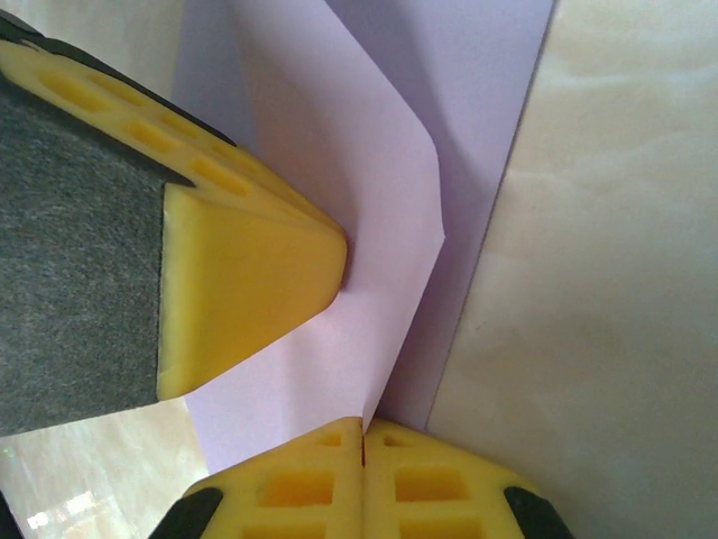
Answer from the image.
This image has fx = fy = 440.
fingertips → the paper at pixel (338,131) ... 6.5 centimeters
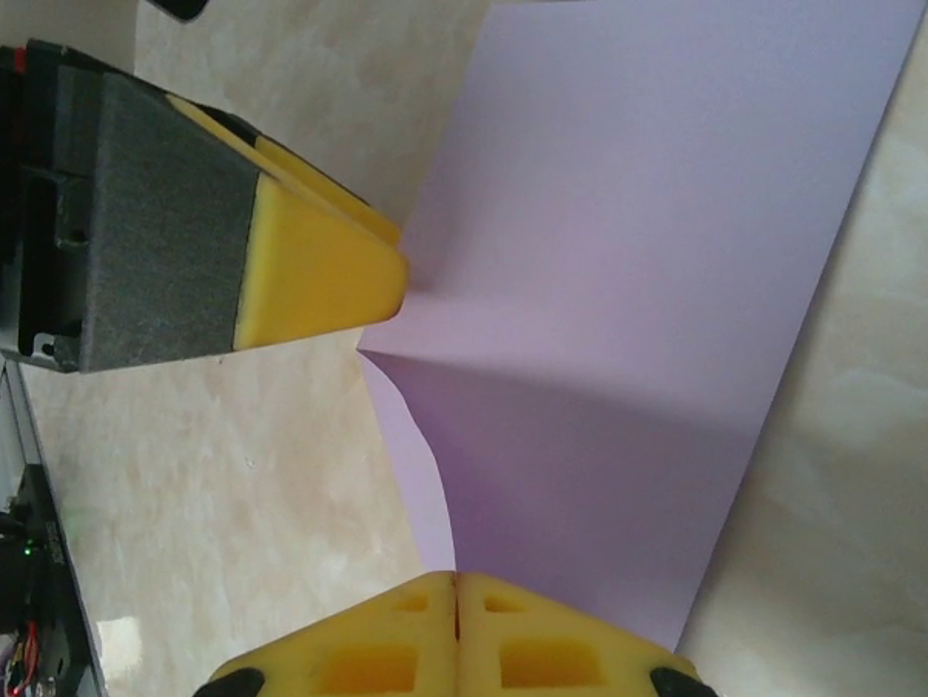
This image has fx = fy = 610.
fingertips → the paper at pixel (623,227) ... 9.4 centimeters
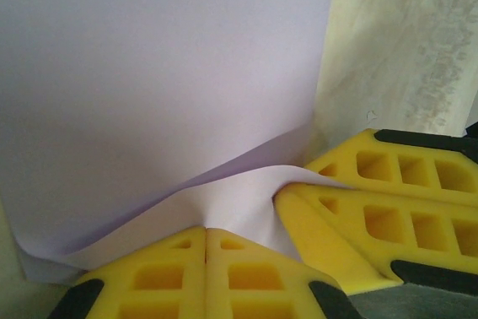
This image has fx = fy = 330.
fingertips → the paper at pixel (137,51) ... 5.9 centimeters
